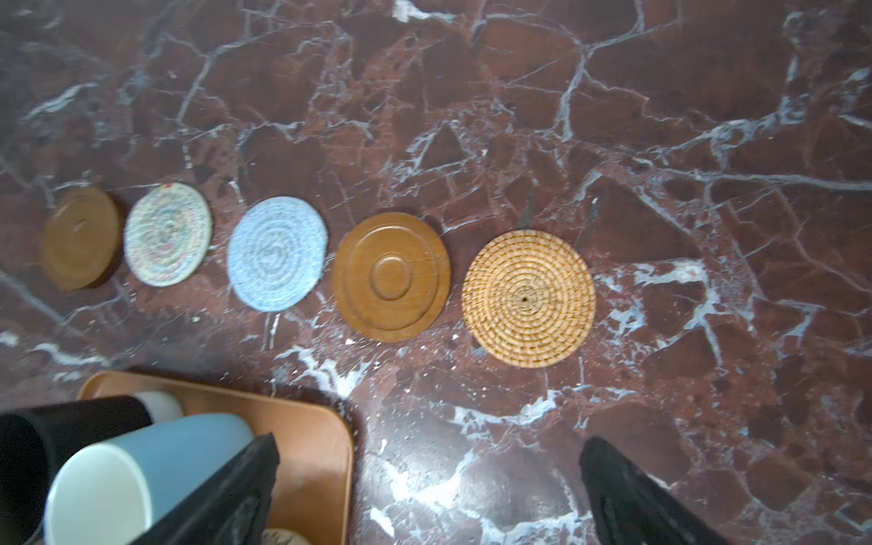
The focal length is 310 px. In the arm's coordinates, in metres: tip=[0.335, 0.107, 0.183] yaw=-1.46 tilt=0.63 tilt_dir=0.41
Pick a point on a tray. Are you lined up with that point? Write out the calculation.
Tray: pixel (313, 438)
Going straight down, the gripper lands at: (462, 363)
Error right in the picture ~ -0.136 m
Error up in the picture ~ -0.064 m
Picture right, in the arm's axes = (cos(yaw), sin(yaw)) = (cos(-1.46), sin(-1.46)) = (0.111, -0.994)
Picture up, in the arm's axes = (-sin(yaw), cos(yaw)) = (0.994, 0.111)
Move = error right * picture right + error up * picture up = -0.136 * (0.111, -0.994) + (-0.064) * (0.994, 0.111) = (-0.079, 0.128) m
Target = tip + move = (0.335, 0.107) + (-0.079, 0.128) = (0.256, 0.235) m
Distance to move = sqrt((-0.079)**2 + 0.128**2) = 0.150 m
Lined up (within 0.02 m)? 0.150 >= 0.02, so no
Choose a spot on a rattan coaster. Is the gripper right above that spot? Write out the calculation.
Rattan coaster: pixel (528, 284)
Going straight down, the gripper lands at: (462, 363)
Error right in the picture ~ 0.055 m
Error up in the picture ~ 0.062 m
Picture right, in the arm's axes = (cos(yaw), sin(yaw)) = (cos(-1.46), sin(-1.46)) = (0.111, -0.994)
Picture up, in the arm's axes = (-sin(yaw), cos(yaw)) = (0.994, 0.111)
Move = error right * picture right + error up * picture up = 0.055 * (0.111, -0.994) + 0.062 * (0.994, 0.111) = (0.068, -0.048) m
Target = tip + move = (0.335, 0.107) + (0.068, -0.048) = (0.403, 0.059) m
Distance to move = sqrt(0.068**2 + (-0.048)**2) = 0.083 m
Lined up (within 0.02 m)? 0.083 >= 0.02, so no
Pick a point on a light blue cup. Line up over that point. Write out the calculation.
Light blue cup: pixel (141, 462)
Going straight down, the gripper lands at: (462, 363)
Error right in the picture ~ -0.199 m
Error up in the picture ~ -0.048 m
Picture right, in the arm's axes = (cos(yaw), sin(yaw)) = (cos(-1.46), sin(-1.46)) = (0.111, -0.994)
Picture up, in the arm's axes = (-sin(yaw), cos(yaw)) = (0.994, 0.111)
Move = error right * picture right + error up * picture up = -0.199 * (0.111, -0.994) + (-0.048) * (0.994, 0.111) = (-0.070, 0.192) m
Target = tip + move = (0.335, 0.107) + (-0.070, 0.192) = (0.265, 0.299) m
Distance to move = sqrt((-0.070)**2 + 0.192**2) = 0.204 m
Lined up before moving (within 0.02 m)? 0.204 >= 0.02, so no
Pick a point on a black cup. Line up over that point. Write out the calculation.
Black cup: pixel (68, 426)
Going straight down, the gripper lands at: (462, 363)
Error right in the picture ~ -0.280 m
Error up in the picture ~ -0.036 m
Picture right, in the arm's axes = (cos(yaw), sin(yaw)) = (cos(-1.46), sin(-1.46)) = (0.111, -0.994)
Picture up, in the arm's axes = (-sin(yaw), cos(yaw)) = (0.994, 0.111)
Move = error right * picture right + error up * picture up = -0.280 * (0.111, -0.994) + (-0.036) * (0.994, 0.111) = (-0.067, 0.274) m
Target = tip + move = (0.335, 0.107) + (-0.067, 0.274) = (0.268, 0.381) m
Distance to move = sqrt((-0.067)**2 + 0.274**2) = 0.282 m
Lined up before moving (within 0.02 m)? 0.282 >= 0.02, so no
